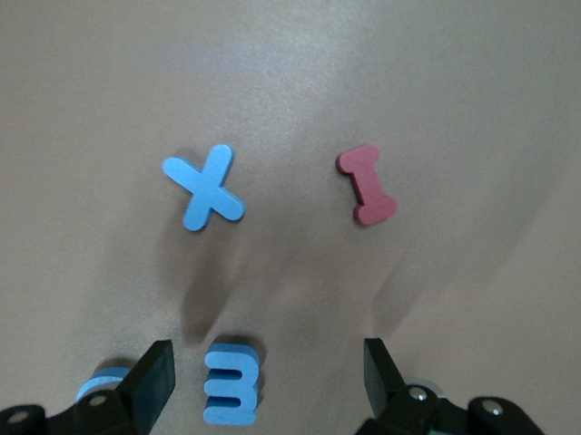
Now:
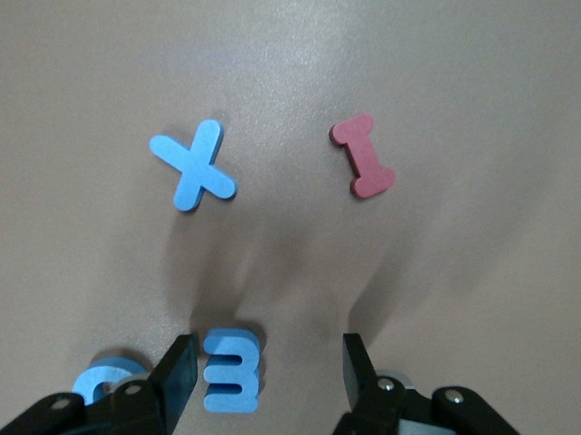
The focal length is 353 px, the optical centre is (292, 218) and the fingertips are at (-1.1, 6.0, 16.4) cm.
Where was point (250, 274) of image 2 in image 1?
[253, 292]
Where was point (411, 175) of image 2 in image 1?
[413, 203]
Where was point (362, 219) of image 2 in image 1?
[364, 244]
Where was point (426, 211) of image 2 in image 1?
[428, 235]
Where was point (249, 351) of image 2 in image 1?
[248, 366]
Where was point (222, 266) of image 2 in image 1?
[227, 284]
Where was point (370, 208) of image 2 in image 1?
[372, 234]
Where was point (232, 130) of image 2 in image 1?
[242, 154]
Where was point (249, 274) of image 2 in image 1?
[252, 292]
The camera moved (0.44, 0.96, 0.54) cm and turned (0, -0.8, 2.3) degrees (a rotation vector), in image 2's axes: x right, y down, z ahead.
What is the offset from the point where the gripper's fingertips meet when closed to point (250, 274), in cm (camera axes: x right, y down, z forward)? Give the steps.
In image 1: (253, 292)
Lens distortion: small
Without the rotation = (253, 292) rotated by (0, 0.8, -2.3) degrees = (261, 293)
Parallax in y = 293 - 274 = 19 px
Pixels from centre = 293 - 218 = 75 px
Depth = (focal length * move down - pixels from centre * move ahead) / parallax = (353 * 0.96 - 75 * 0.54) / 19 = (338.88 - 40.5) / 19 = 298.38 / 19 = 15.7 cm
Right of the camera = (x - centre x) * depth / focal length = (250 - 292) * 15.7 / 353 = -1.9 cm
Down from the camera = (y - centre y) * depth / focal length = (274 - 218) * 15.7 / 353 = 2.5 cm
From the fingertips = (right, down, depth) - fingertips = (-1.9, 2.5, 15.7) - (-1.1, 6.0, 16.4) = (-0.8, -3.5, -0.7) cm
Between the fingers? no
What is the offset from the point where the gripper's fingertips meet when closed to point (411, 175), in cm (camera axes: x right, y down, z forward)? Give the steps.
In image 1: (413, 203)
Lens distortion: small
Without the rotation = (413, 203) rotated by (0, 0.8, -2.3) degrees = (418, 198)
Parallax in y = 198 - 175 = 23 px
Pixels from centre = 198 - 218 = -20 px
Depth = (focal length * move down - pixels from centre * move ahead) / parallax = (353 * 0.96 - (-20) * 0.54) / 23 = (338.88 - (-10.8)) / 23 = 349.68 / 23 = 15.2 cm
Right of the camera = (x - centre x) * depth / focal length = (411 - 292) * 15.2 / 353 = 5.1 cm
Down from the camera = (y - centre y) * depth / focal length = (175 - 218) * 15.2 / 353 = -1.9 cm
From the fingertips = (right, down, depth) - fingertips = (5.1, -1.9, 15.2) - (-1.1, 6.0, 16.4) = (6.2, -7.9, -1.2) cm
Between the fingers? no
